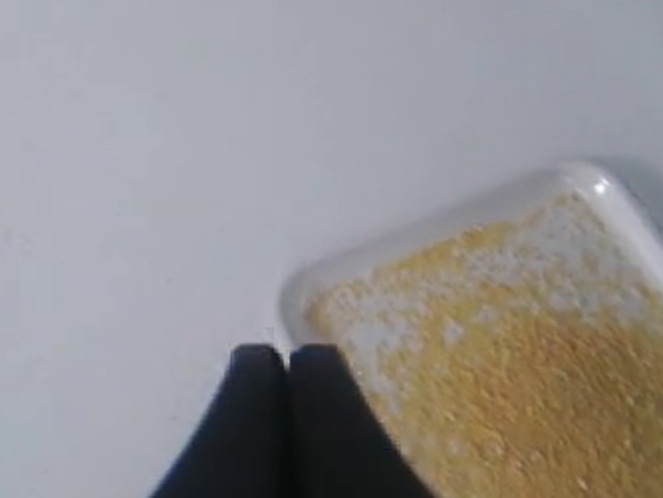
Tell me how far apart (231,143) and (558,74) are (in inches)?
7.61

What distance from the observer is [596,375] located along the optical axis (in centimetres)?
46.8

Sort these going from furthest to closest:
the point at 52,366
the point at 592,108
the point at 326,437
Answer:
1. the point at 592,108
2. the point at 52,366
3. the point at 326,437

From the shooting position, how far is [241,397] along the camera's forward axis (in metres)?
0.101

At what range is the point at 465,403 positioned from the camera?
18.42 inches

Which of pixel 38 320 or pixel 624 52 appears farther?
pixel 624 52

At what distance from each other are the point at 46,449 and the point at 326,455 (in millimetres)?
414

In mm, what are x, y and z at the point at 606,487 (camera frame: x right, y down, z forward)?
(117, 101, 442)

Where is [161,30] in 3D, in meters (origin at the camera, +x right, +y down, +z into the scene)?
(-0.108, -0.139, 0.610)

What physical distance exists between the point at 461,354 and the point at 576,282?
0.069 meters

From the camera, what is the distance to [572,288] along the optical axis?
19.42 inches

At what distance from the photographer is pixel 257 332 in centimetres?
49.7

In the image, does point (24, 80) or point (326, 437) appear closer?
point (326, 437)

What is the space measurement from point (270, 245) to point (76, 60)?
0.192 m

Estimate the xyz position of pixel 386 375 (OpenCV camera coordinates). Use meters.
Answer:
(0.026, 0.060, 0.479)

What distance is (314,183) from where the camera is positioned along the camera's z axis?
21.29 inches

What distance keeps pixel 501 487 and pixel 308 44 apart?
286mm

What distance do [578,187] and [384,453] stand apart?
45.0cm

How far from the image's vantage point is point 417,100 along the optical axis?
566mm

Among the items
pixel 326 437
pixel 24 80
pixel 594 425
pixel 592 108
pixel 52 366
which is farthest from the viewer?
pixel 24 80

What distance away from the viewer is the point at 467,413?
0.466 meters

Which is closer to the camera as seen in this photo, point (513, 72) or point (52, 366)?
point (52, 366)

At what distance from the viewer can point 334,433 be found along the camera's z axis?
0.312ft
